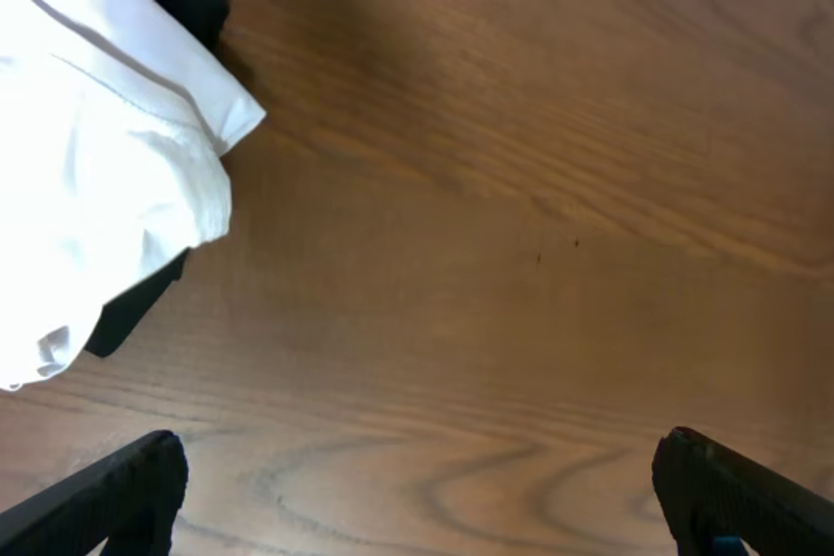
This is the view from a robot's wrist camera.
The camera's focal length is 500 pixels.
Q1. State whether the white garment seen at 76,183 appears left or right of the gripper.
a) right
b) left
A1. b

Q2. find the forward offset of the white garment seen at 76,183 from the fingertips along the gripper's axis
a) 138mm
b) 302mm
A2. a

